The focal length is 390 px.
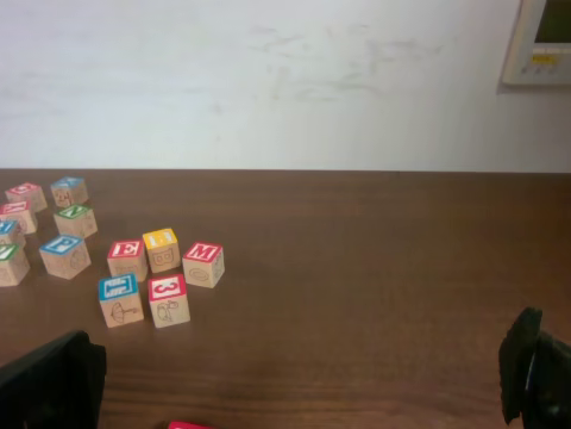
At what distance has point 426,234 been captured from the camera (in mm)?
465

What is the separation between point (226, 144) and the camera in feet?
2.005

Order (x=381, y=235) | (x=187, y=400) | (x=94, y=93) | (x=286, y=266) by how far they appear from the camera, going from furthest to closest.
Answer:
(x=94, y=93) > (x=381, y=235) > (x=286, y=266) > (x=187, y=400)

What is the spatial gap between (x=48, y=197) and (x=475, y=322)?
554 millimetres

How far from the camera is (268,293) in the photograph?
369 millimetres

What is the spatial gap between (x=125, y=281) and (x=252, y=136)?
337mm

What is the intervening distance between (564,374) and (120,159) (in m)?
0.648

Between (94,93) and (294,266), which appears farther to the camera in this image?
(94,93)

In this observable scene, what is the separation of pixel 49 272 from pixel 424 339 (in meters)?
0.366

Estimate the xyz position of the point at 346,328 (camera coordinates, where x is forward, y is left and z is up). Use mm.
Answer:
(332, -53, -98)

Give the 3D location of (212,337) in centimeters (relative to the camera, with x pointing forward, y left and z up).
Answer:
(32.1, 6.1, -10.3)

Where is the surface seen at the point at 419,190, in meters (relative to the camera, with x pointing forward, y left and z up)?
(0.572, -0.198, 0.036)

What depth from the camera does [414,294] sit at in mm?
370

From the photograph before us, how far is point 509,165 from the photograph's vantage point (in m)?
0.628

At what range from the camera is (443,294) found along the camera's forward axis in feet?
1.217

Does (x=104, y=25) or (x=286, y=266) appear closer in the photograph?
(x=286, y=266)

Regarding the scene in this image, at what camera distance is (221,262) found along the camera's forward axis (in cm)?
38.3

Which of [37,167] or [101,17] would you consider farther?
[37,167]

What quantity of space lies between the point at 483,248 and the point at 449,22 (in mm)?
312

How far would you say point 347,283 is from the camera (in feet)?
1.263

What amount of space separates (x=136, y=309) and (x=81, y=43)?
41.2 cm

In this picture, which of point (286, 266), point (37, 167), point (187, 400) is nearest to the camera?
point (187, 400)

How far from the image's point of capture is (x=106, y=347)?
1.018 feet
